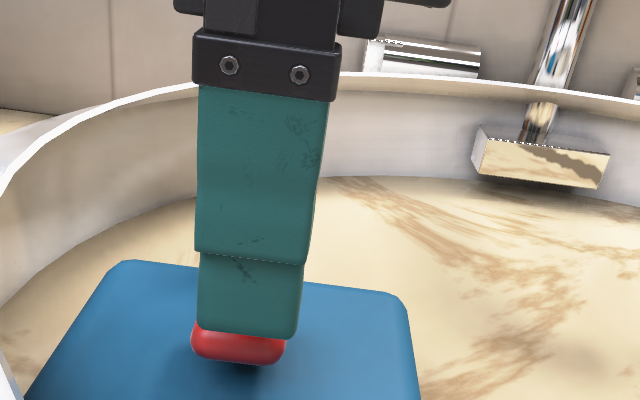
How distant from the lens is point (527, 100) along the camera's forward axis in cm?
50.3

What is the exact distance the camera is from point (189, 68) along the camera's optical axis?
20.45 inches

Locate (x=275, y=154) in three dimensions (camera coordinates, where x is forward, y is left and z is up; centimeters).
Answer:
(12.9, 1.0, 1.0)

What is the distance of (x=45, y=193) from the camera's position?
0.328 metres

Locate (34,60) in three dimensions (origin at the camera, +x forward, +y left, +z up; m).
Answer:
(0.522, 0.266, 0.130)

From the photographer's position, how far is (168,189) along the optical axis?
418 mm

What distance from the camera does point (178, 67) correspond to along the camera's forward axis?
0.519 m

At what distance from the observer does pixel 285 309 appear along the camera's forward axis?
0.154 m

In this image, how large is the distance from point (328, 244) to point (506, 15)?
0.262m

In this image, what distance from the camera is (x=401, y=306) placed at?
251mm

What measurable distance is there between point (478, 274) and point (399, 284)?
0.063 metres

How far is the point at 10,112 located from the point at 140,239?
26.8 centimetres

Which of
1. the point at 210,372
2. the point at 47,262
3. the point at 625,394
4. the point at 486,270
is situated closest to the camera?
the point at 210,372

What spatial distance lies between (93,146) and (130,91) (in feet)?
0.629

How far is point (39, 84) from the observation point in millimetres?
532

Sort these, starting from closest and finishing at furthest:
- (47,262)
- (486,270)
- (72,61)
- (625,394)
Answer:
1. (625,394)
2. (47,262)
3. (486,270)
4. (72,61)

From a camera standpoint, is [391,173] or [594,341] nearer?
[594,341]

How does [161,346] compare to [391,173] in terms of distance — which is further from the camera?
[391,173]

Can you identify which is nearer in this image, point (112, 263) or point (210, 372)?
point (210, 372)

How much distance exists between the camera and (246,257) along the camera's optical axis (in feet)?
0.468

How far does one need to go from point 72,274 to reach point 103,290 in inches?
4.56

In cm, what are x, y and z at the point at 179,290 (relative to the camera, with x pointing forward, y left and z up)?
(23.7, 6.0, -3.8)

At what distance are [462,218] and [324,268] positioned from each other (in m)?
0.150
